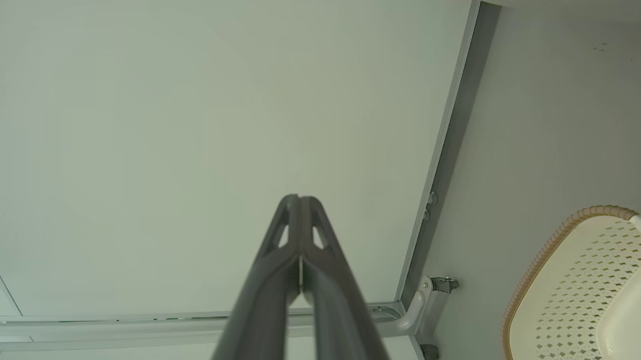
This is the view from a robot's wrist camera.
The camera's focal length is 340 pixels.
estimated 3D distance, the spot at pixel (x=496, y=275) to the spot at pixel (x=230, y=50):
731 mm.
point-to-point distance the spot at pixel (x=124, y=242)–the spot at pixel (x=192, y=40):
558 mm.
distance camera to the spot at pixel (x=124, y=242):
836 mm.
